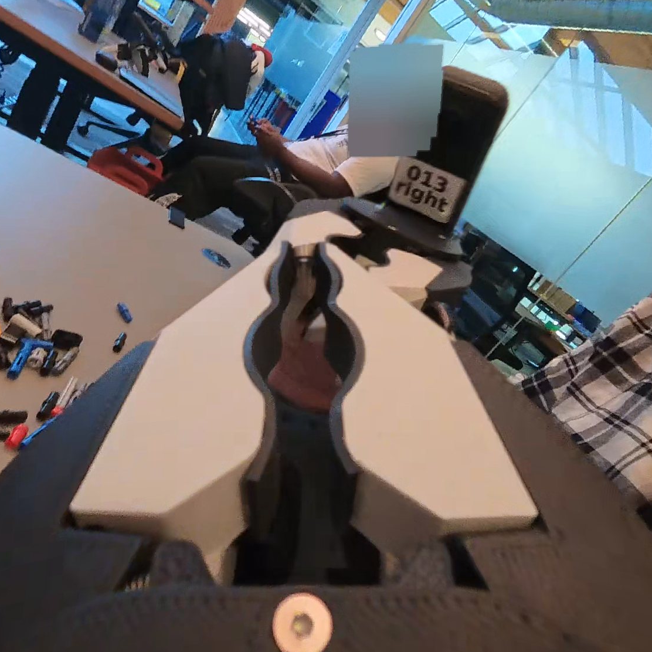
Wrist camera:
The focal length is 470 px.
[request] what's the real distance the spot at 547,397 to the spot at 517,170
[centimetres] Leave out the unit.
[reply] 327.8
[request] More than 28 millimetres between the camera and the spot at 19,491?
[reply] Yep.
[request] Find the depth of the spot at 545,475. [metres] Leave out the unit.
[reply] 0.072
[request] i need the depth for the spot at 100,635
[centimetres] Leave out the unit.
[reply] 5.0
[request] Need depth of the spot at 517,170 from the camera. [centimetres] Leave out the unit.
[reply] 324.7
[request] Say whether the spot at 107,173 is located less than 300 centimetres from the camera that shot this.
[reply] Yep.
